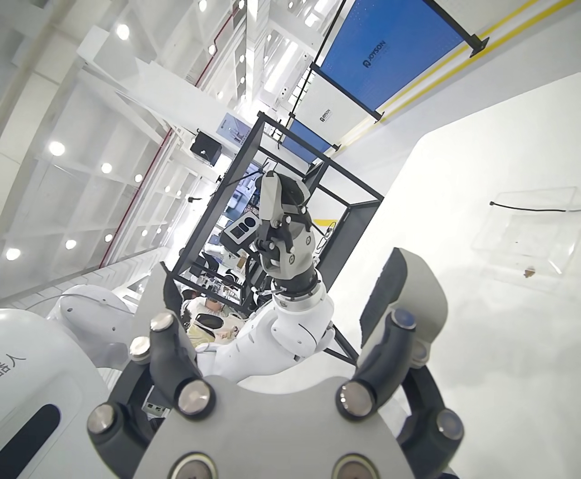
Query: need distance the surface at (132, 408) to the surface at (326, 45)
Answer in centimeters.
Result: roughly 338.7 cm
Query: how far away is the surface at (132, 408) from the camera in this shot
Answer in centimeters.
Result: roughly 6.2 cm
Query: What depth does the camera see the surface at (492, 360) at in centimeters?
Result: roughly 23.7 cm
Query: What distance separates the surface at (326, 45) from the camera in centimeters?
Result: roughly 245.5 cm
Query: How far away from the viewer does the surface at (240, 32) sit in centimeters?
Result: roughly 356.3 cm
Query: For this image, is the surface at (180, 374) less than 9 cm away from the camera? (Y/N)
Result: Y
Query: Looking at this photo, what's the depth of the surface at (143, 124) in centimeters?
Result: roughly 331.7 cm
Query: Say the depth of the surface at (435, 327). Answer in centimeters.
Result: roughly 7.3 cm
